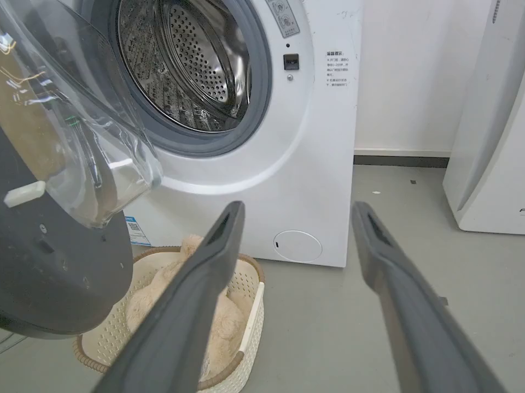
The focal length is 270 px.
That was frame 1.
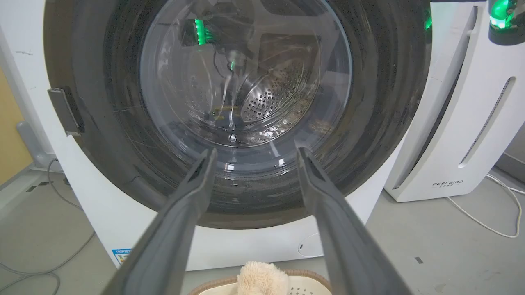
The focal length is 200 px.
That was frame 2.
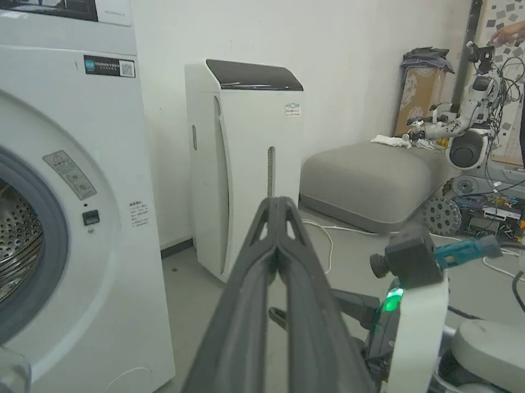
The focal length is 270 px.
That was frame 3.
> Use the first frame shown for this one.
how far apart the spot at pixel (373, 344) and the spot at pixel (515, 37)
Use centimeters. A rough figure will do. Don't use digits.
Sixty-three centimetres
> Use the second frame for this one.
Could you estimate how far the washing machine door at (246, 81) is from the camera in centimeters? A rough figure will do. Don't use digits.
Thirty-two centimetres
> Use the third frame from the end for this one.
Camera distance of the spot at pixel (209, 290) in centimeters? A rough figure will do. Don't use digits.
Eight centimetres
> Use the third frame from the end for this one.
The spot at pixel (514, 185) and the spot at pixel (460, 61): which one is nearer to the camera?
The spot at pixel (514, 185)
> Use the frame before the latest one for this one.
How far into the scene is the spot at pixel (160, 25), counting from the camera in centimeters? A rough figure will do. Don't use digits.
Twenty-five centimetres
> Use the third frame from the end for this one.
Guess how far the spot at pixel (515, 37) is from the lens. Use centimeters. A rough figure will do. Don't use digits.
Forty-one centimetres
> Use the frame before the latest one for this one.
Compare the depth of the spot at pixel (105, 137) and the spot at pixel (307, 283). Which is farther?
The spot at pixel (307, 283)
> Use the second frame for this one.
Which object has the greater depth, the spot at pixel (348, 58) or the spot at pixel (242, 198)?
The spot at pixel (242, 198)
